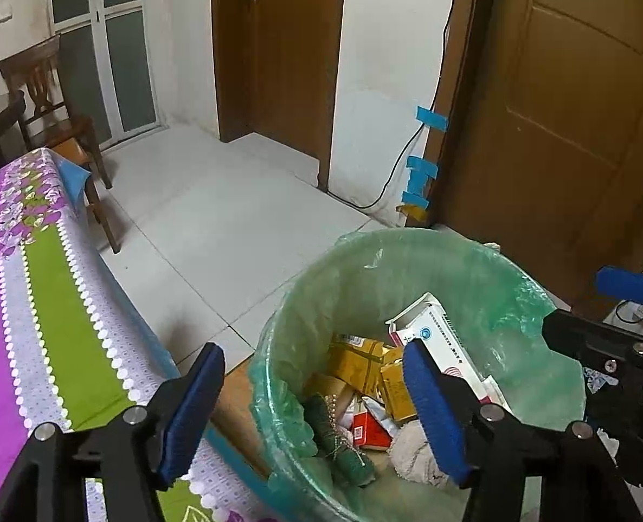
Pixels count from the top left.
Operator: Which has the larger depth value, the spot at pixel (513, 172) or the spot at pixel (332, 364)?
Robot: the spot at pixel (513, 172)
Operator: What depth would a depth sensor at the camera report for the spot at pixel (473, 456)? (Unit: m)
Robot: 0.060m
Operator: What depth would a depth sensor at the camera report for the spot at pixel (103, 62)? (Unit: m)
Robot: 1.491m
Operator: how much further is the spot at pixel (117, 94) than the spot at pixel (544, 110) from the cam
(Unit: m)
Robot: 0.827m
Operator: Judge whether the spot at pixel (488, 283) lies more than 0.16m away from the camera. Answer yes or no.
Robot: yes
Operator: Kindly provide the distance between the spot at pixel (544, 110) and the spot at pixel (473, 456). (Unit: m)
Robot: 1.252m
Operator: Could you tell me how far apart the spot at pixel (103, 62) and the spot at pixel (117, 94) really are? (Unit: m)
Robot: 0.267m
